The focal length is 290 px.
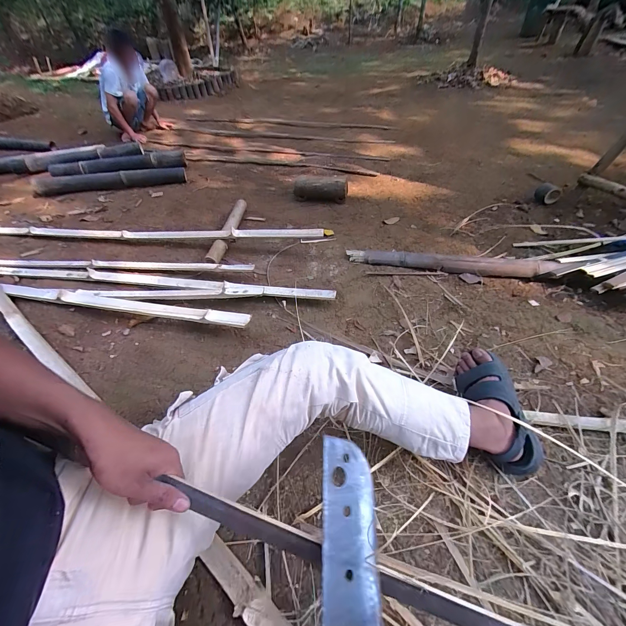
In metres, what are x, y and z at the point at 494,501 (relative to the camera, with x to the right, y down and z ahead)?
(0.348, 0.362, 0.558)

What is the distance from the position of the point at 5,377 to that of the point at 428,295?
1065mm

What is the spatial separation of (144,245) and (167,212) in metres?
0.366

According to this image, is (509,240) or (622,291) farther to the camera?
(509,240)

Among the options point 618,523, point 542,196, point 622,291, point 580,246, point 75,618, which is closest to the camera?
point 75,618

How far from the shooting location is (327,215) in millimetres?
1582

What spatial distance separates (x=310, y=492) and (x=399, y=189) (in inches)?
70.77

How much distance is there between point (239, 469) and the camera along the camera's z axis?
41.5cm

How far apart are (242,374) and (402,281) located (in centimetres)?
81.2

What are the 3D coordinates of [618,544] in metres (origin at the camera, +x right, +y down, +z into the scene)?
(0.520, 0.394, 0.494)

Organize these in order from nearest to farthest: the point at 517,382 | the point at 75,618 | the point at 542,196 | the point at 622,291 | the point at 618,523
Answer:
the point at 75,618
the point at 618,523
the point at 517,382
the point at 622,291
the point at 542,196

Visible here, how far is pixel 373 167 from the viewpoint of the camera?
7.025 feet

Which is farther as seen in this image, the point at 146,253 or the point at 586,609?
the point at 146,253

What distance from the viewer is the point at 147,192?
185.0 cm

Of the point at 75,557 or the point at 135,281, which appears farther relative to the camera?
the point at 135,281

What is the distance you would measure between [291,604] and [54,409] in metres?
0.476

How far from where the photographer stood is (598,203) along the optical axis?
5.383ft

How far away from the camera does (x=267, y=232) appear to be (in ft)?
4.030

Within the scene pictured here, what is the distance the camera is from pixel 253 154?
7.984ft

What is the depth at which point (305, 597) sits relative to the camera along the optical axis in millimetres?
482

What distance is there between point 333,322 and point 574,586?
2.392 ft

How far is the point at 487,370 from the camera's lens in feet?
2.168

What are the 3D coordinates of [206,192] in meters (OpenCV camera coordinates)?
(-0.689, -0.778, 1.873)
